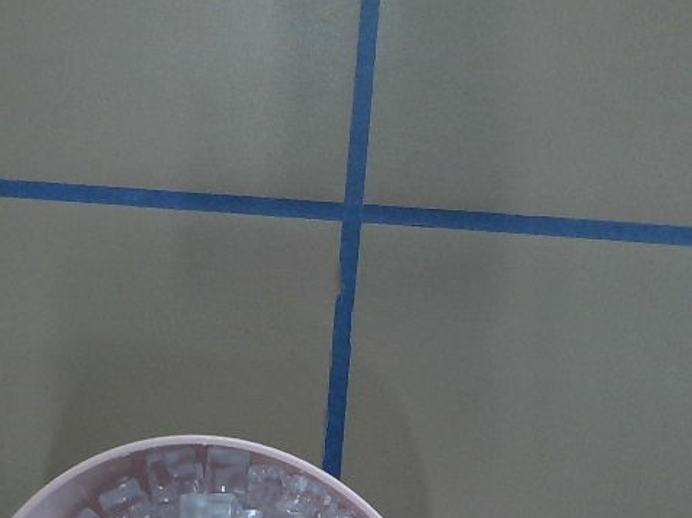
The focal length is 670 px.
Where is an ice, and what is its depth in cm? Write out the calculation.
Location: (208, 514)
Edge pixels: (180, 516), (237, 516)
Size in pixels = 237 - 180 = 57 px
Physical size ≈ 2.5 cm
Distance = focal length · physical size / size in pixels = 670 · 2.5 / 57 = 29.4 cm
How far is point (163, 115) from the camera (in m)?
0.38
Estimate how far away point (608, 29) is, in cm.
35.9
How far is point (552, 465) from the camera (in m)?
0.35
